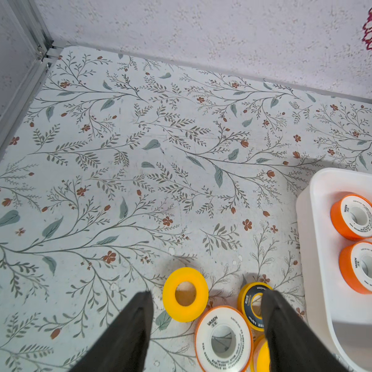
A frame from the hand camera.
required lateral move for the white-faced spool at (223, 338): right
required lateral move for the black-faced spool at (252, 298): right
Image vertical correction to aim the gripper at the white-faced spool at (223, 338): down
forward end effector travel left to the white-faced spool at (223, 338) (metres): 0.094
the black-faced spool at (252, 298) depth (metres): 0.278
